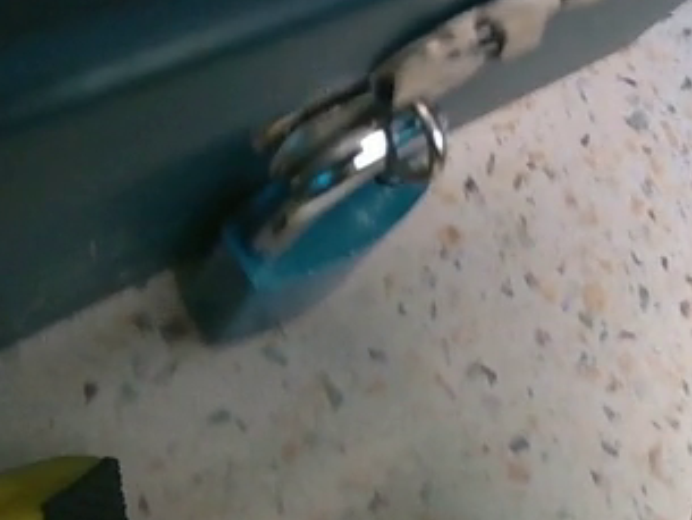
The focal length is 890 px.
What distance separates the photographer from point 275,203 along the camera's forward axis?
0.081 m

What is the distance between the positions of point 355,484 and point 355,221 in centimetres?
3.9

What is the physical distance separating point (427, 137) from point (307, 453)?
0.051 metres

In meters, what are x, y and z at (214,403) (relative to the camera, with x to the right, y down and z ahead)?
(-0.016, 0.017, 0.109)

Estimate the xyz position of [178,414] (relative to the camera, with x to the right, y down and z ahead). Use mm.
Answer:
(-20, 18, 107)

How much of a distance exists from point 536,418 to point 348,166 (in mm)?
62

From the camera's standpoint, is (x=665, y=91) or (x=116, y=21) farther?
(x=665, y=91)

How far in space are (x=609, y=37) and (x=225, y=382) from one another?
0.069 m

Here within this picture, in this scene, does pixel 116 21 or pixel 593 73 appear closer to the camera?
pixel 116 21

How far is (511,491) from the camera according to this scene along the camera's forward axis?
0.119 meters

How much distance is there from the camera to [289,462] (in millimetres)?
110

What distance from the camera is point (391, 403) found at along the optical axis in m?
0.117

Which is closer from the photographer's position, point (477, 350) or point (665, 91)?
point (477, 350)

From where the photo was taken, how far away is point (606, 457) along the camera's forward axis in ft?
0.412

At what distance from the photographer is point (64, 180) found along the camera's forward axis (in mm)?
47

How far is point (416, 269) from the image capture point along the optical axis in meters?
0.123

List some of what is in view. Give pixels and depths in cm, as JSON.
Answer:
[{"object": "small padlock", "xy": [318, 235], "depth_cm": 8.8}]

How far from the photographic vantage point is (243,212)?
0.086m
